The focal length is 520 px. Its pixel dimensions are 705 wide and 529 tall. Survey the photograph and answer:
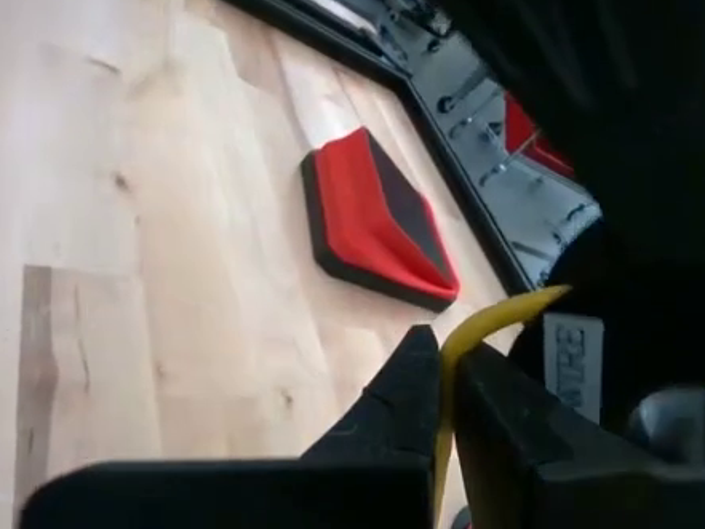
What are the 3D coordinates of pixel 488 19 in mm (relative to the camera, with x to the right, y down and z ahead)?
(20, -36, 75)

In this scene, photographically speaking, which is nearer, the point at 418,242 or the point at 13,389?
the point at 13,389

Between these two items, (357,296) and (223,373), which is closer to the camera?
(223,373)

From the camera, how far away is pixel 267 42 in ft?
1.569

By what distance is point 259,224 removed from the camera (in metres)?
0.309

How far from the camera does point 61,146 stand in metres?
0.255

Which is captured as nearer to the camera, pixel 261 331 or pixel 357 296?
pixel 261 331

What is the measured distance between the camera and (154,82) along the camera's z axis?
332 millimetres

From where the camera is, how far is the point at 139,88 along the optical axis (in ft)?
1.048

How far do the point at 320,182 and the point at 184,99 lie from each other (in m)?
0.103

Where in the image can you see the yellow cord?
(499,315)

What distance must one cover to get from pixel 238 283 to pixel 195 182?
0.225 ft

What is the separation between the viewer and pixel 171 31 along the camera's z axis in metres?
0.385

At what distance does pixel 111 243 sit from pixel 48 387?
0.240 ft

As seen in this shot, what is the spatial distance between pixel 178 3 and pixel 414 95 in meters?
0.271

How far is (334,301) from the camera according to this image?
1.005 feet

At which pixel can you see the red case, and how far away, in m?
[376,219], 0.307 m

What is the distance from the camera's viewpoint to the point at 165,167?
0.950 ft

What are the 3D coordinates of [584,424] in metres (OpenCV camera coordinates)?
(0.030, 0.021, 0.065)
